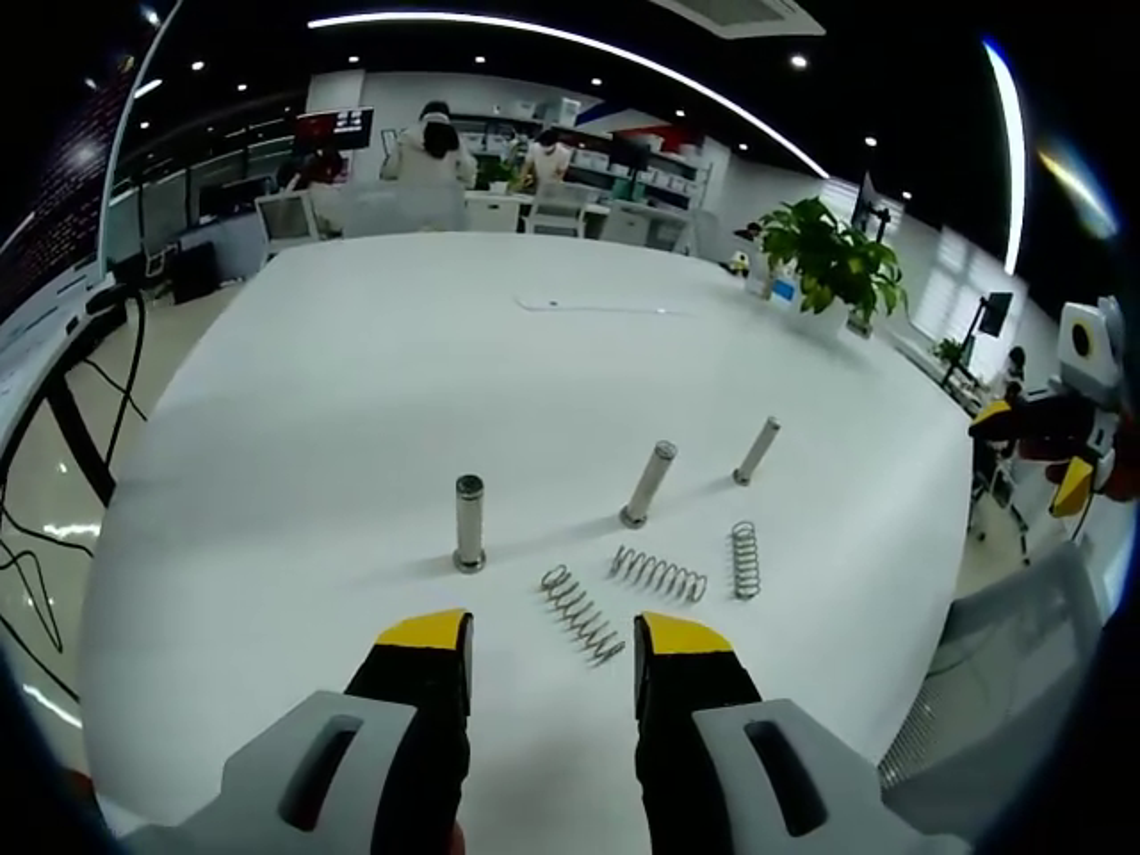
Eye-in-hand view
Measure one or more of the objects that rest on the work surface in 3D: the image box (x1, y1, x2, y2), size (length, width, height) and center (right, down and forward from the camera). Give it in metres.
silver metal pin: [620, 442, 677, 529], [0.014, 0.009, 0.058], [0.042, 0.034, 0.204] m

